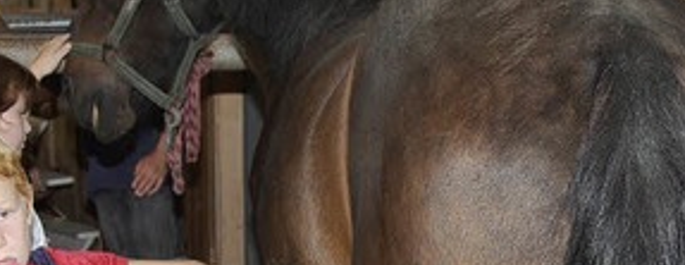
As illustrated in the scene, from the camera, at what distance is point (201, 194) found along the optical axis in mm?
5608

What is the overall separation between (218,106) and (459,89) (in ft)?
11.0

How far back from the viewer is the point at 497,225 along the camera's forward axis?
1637 millimetres

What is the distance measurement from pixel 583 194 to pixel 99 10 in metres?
1.93

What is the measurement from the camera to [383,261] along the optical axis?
71.7 inches

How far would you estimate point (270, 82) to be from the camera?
9.56ft

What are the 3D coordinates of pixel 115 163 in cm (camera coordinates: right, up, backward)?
(-85, -12, -446)

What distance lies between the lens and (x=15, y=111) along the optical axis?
2447 mm

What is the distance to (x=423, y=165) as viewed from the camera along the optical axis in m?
1.72

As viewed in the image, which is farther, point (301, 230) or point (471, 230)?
point (301, 230)

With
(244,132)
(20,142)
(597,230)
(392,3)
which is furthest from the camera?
(244,132)

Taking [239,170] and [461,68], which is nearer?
[461,68]

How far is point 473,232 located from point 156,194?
288cm

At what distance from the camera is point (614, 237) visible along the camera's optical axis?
1.56 meters

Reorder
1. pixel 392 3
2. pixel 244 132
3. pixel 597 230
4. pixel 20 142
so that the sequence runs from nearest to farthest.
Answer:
pixel 597 230 < pixel 392 3 < pixel 20 142 < pixel 244 132

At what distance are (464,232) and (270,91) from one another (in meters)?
1.34

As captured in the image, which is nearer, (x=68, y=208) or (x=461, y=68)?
(x=461, y=68)

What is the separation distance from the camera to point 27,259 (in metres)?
1.84

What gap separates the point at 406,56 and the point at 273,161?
24.5 inches

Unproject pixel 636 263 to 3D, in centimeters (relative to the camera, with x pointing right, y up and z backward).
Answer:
(38, -17, -156)

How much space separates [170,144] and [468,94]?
1789mm

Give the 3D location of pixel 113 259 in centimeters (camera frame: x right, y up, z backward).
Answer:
(-39, -22, -204)

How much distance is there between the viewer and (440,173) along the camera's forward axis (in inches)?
66.6
